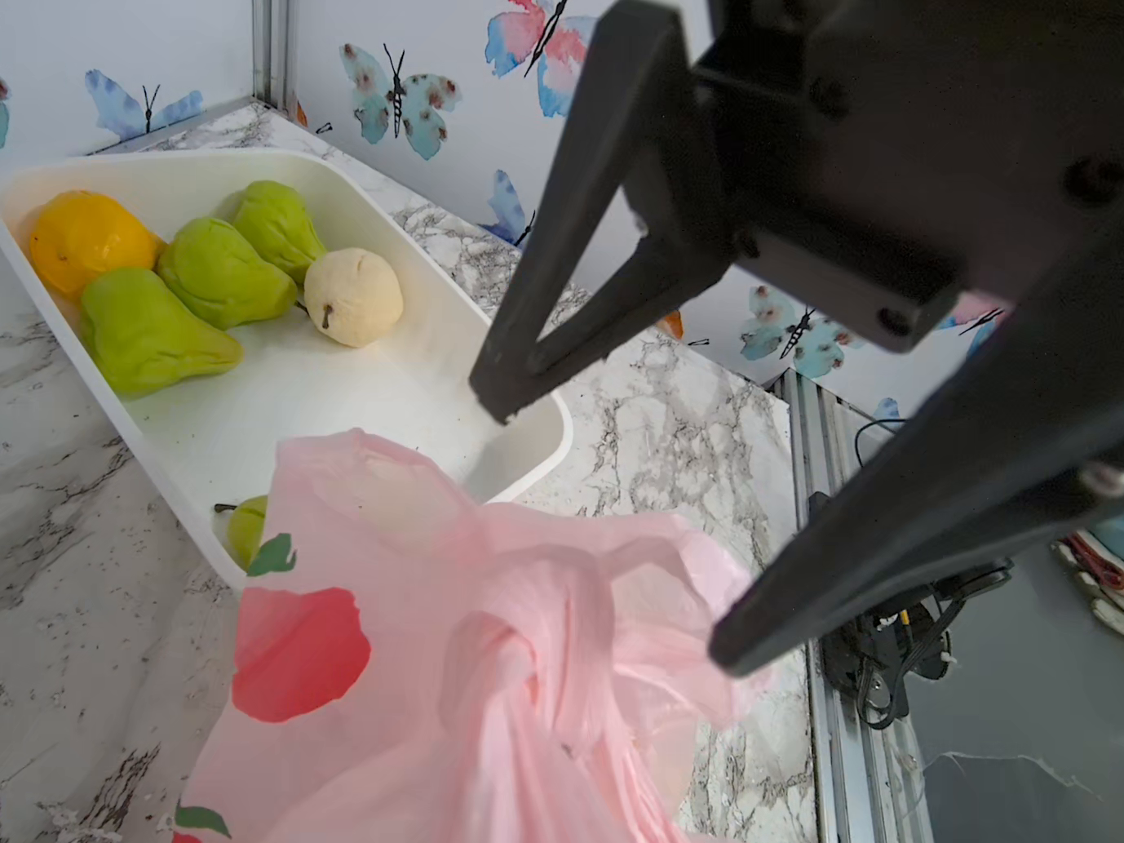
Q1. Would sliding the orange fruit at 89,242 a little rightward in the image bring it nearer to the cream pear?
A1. yes

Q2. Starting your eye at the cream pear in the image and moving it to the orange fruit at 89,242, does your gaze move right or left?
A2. left

